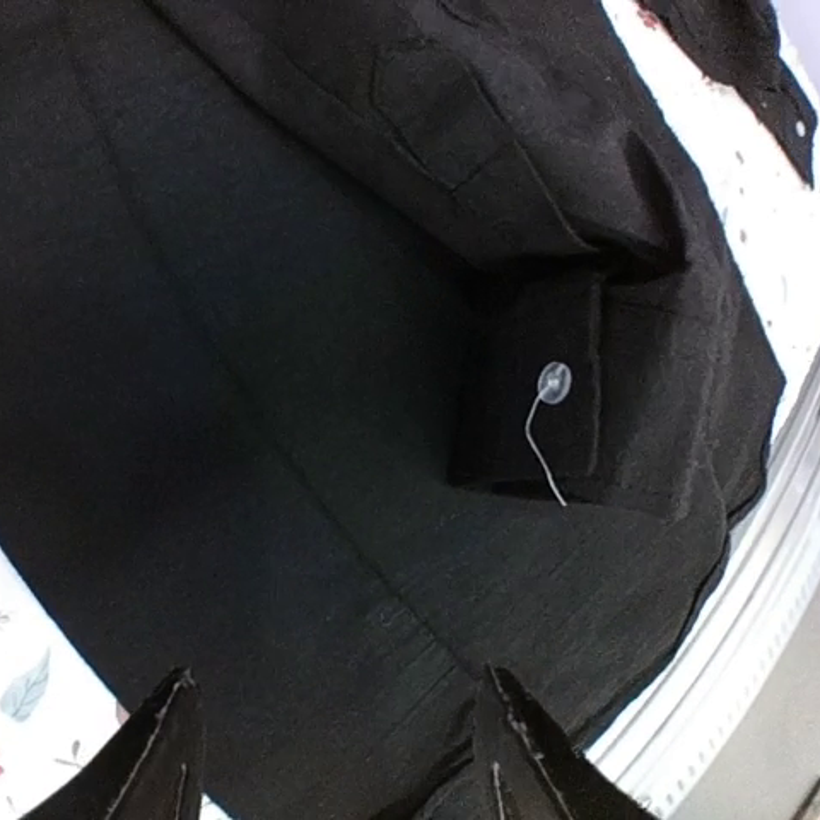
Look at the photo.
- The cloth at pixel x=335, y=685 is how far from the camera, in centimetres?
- 17.8 cm
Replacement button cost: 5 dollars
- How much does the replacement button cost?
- The replacement button costs 5 dollars.
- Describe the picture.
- A close view shows a dark garment with a cuff and a pale button trailing a loose thread, spread over white patterned fabric, with dark gripper fingers at the bottom edge.
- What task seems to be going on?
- The gripper seems to be handling a dark garment, perhaps working on the button or its loose thread.
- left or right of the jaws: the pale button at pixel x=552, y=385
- right
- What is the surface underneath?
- It is a white fabric surface printed with leaves and small plant motifs.
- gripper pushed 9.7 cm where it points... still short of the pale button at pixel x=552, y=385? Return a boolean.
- false
